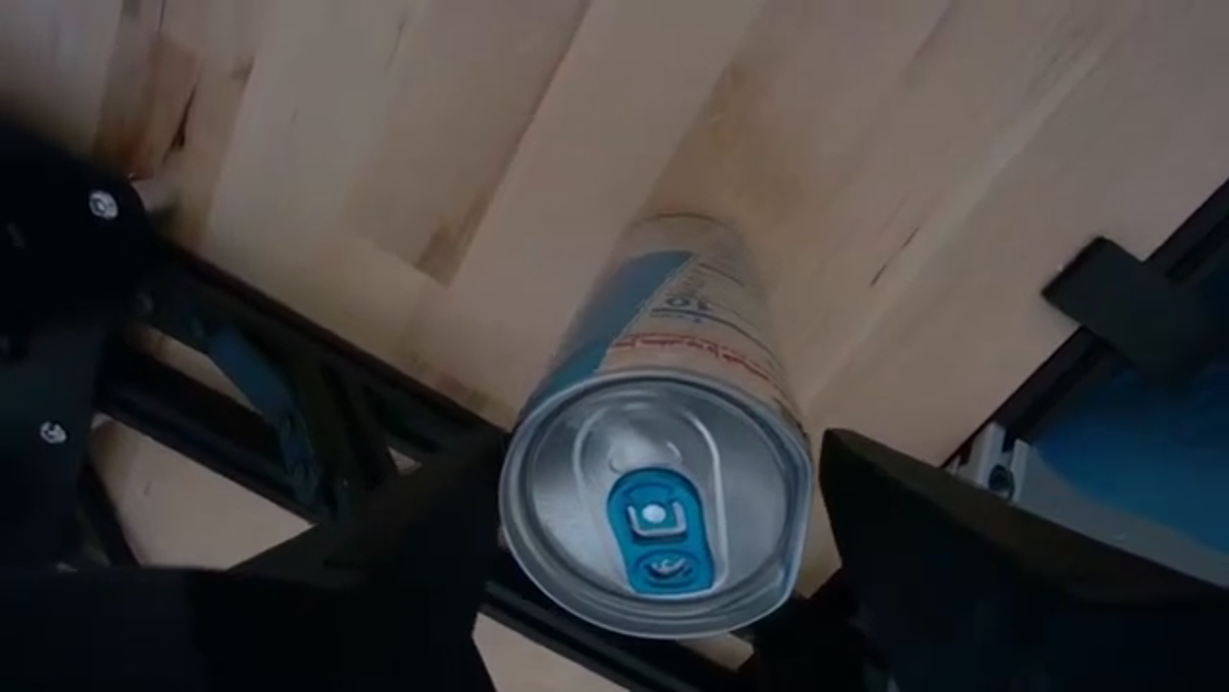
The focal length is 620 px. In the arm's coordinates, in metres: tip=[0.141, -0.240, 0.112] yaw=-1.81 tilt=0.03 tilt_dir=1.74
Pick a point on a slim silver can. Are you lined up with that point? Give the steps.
Slim silver can: at (657, 471)
Spot straight below the gripper: (676, 460)
Offset right in the picture ≈ -0.004 m
Offset up in the picture ≈ 0.004 m
Picture right, in the arm's axes = (cos(yaw), sin(yaw)) = (cos(-1.81), sin(-1.81)) = (-0.237, -0.972)
Picture up, in the arm's axes = (-sin(yaw), cos(yaw)) = (0.972, -0.237)
Move = offset right × picture right + offset up × picture up = -0.004 × (-0.237, -0.972) + 0.004 × (0.972, -0.237) = (0.005, 0.003) m
Goal = tip + move = (0.141, -0.240) + (0.005, 0.003) = (0.146, -0.237) m
Distance to move = √(0.005² + 0.003²) = 0.006 m
Lined up (within 0.02 m)? 0.006 < 0.02, so yes
